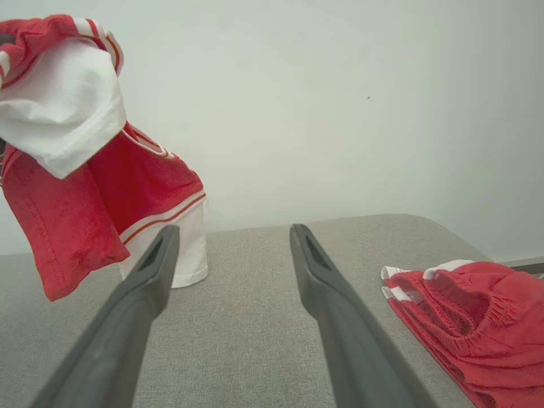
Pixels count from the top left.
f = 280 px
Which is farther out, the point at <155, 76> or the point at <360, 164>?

The point at <360, 164>, by depth.

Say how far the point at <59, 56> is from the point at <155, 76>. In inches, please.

Around 15.3 inches, point to point.

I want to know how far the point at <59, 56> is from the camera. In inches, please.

The camera is 6.9 inches from the point at <59, 56>.

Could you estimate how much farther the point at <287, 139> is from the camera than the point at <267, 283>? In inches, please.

The point at <287, 139> sits 9.9 inches further back.

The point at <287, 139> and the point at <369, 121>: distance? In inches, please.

Estimated: 6.8 inches.

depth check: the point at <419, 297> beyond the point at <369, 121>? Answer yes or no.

no

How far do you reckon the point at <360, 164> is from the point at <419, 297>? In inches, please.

Roughly 15.0 inches in a straight line.

